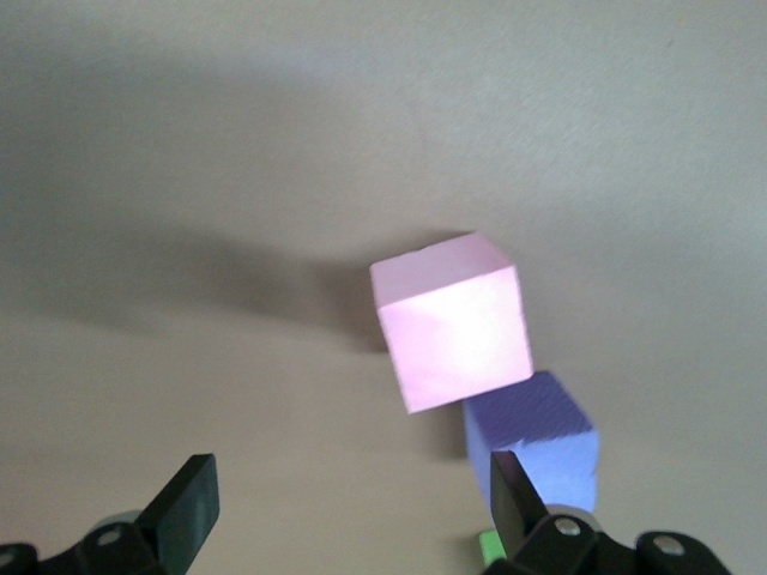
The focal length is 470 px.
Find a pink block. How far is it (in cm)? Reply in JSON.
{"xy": [448, 300], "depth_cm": 19.9}
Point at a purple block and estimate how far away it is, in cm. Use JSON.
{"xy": [531, 418], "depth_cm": 25.7}
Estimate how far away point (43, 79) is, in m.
0.205
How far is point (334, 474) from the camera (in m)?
0.306
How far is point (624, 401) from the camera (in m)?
0.304
